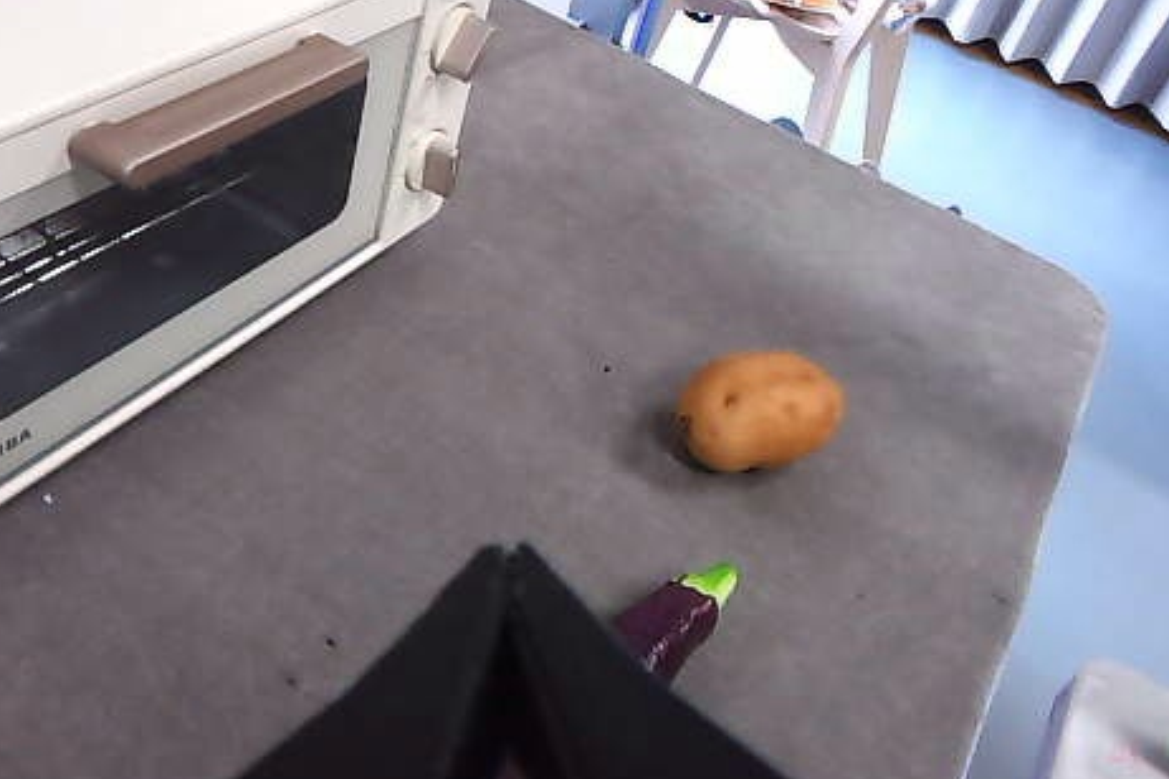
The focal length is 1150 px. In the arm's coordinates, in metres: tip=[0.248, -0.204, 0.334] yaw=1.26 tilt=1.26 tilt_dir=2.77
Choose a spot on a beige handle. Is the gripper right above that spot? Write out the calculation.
Beige handle: at (140, 150)
Going straight down, the gripper lands: below the image
Offset right in the image ≈ -0.107 m
Offset up in the image ≈ 0.275 m
Image right, in the arm's axes = (cos(yaw), sin(yaw)) = (cos(1.26), sin(1.26)) = (0.306, 0.952)
Image up, in the arm's axes = (-sin(yaw), cos(yaw)) = (-0.952, 0.306)
Move = offset right × image right + offset up × image up = -0.107 × (0.306, 0.952) + 0.275 × (-0.952, 0.306) = (-0.295, -0.018) m
New position = tip + move = (0.248, -0.204) + (-0.295, -0.018) = (-0.047, -0.222) m
Length of the move = √((-0.295)² + (-0.018)²) = 0.296 m
Lined up (within 0.02 m)? 0.296 ≥ 0.02, so no
